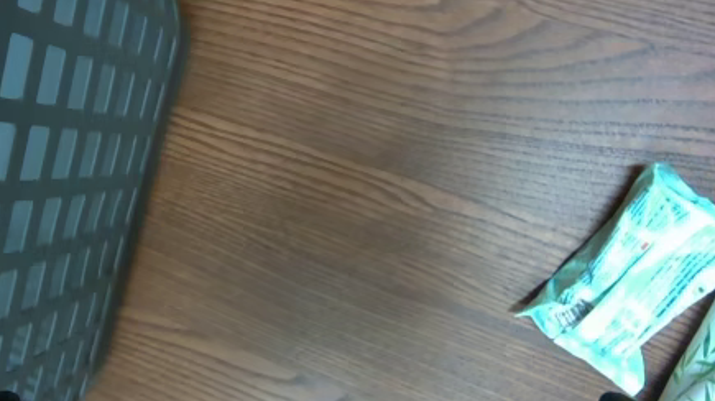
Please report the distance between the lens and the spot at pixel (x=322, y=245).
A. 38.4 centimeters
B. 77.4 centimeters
A
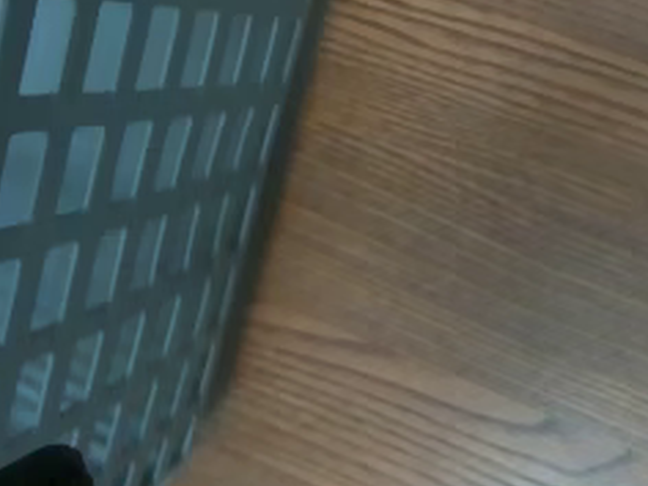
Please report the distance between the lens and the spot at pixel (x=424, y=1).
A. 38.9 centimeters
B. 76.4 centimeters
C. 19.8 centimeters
A
